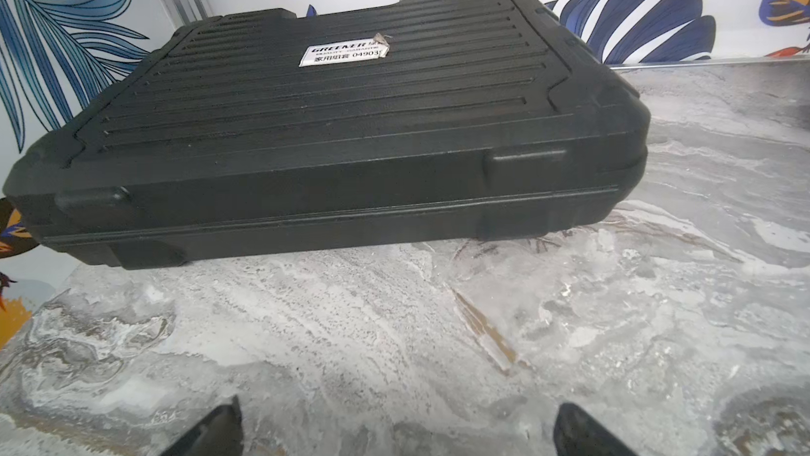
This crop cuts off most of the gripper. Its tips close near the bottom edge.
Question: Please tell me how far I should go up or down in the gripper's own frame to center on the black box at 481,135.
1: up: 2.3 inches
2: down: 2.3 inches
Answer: 1

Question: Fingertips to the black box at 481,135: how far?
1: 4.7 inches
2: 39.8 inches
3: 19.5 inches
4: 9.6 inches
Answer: 1

